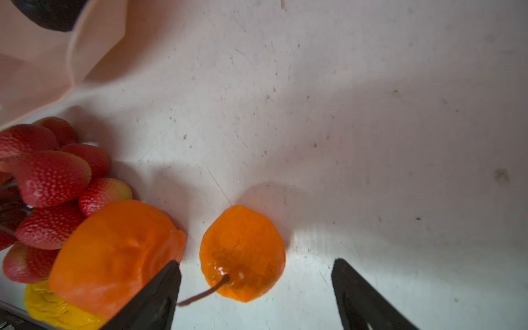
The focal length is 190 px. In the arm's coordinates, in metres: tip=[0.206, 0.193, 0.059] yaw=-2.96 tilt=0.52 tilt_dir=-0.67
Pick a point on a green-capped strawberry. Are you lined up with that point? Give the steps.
Green-capped strawberry: pixel (48, 226)
Going straight down, the gripper lands at: (260, 254)
Offset right in the picture ≈ -0.160 m
Offset up in the picture ≈ 0.003 m
Picture right, in the arm's axes = (cos(yaw), sin(yaw)) = (cos(-2.96), sin(-2.96)) = (-0.984, -0.181)
Picture up, in the arm's axes = (-sin(yaw), cos(yaw)) = (0.181, -0.984)
Move = offset right × picture right + offset up × picture up = -0.160 × (-0.984, -0.181) + 0.003 × (0.181, -0.984) = (0.158, 0.026) m
Goal = tip + move = (0.206, 0.193) + (0.158, 0.026) = (0.364, 0.219) m
Length of the move = √(0.158² + 0.026²) = 0.160 m
Lined up (within 0.02 m)? 0.160 ≥ 0.02, so no
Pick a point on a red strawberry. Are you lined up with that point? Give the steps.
Red strawberry: pixel (52, 174)
Going straight down, the gripper lands at: (260, 254)
Offset right in the picture ≈ -0.142 m
Offset up in the picture ≈ 0.041 m
Picture right, in the arm's axes = (cos(yaw), sin(yaw)) = (cos(-2.96), sin(-2.96)) = (-0.984, -0.181)
Picture up, in the arm's axes = (-sin(yaw), cos(yaw)) = (0.181, -0.984)
Move = offset right × picture right + offset up × picture up = -0.142 × (-0.984, -0.181) + 0.041 × (0.181, -0.984) = (0.147, -0.015) m
Goal = tip + move = (0.206, 0.193) + (0.147, -0.015) = (0.353, 0.178) m
Length of the move = √(0.147² + (-0.015)²) = 0.148 m
Lined up (within 0.02 m)? 0.148 ≥ 0.02, so no
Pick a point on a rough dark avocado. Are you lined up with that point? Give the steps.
Rough dark avocado: pixel (54, 14)
Going straight down, the gripper lands at: (260, 254)
Offset right in the picture ≈ -0.154 m
Offset up in the picture ≈ 0.149 m
Picture right, in the arm's axes = (cos(yaw), sin(yaw)) = (cos(-2.96), sin(-2.96)) = (-0.984, -0.181)
Picture up, in the arm's axes = (-sin(yaw), cos(yaw)) = (0.181, -0.984)
Move = offset right × picture right + offset up × picture up = -0.154 × (-0.984, -0.181) + 0.149 × (0.181, -0.984) = (0.179, -0.119) m
Goal = tip + move = (0.206, 0.193) + (0.179, -0.119) = (0.385, 0.074) m
Length of the move = √(0.179² + (-0.119)²) = 0.215 m
Lined up (within 0.02 m)? 0.215 ≥ 0.02, so no
